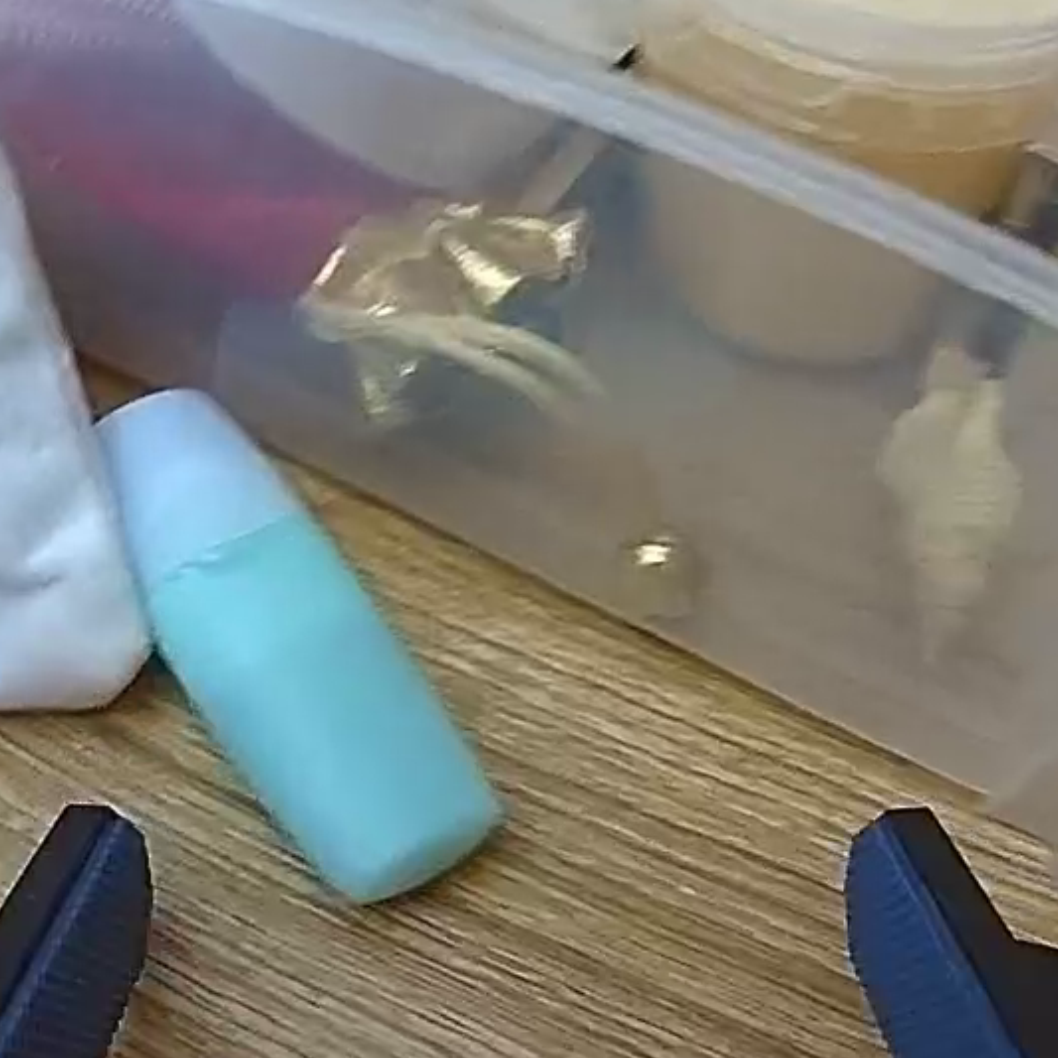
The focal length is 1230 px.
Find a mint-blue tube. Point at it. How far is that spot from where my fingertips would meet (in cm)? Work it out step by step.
Where the fingertips would meet: at (500, 866), depth ≈ 12.9 cm
Mint-blue tube: at (284, 652), depth ≈ 13.3 cm
Ahead = object depth − fingertip depth = 13.3 − 12.9 = 0.4 cm
Right of the fingertips ≈ -2.3 cm
Down from the fingertips ≈ -2.3 cm
Straight-line distance = √(ahead² + right² + down²) = √(0.4² + (-2.3)² + (-2.3)²) = 3.3 cm
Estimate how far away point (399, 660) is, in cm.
13.7
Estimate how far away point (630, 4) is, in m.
0.14
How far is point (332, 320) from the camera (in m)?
0.14
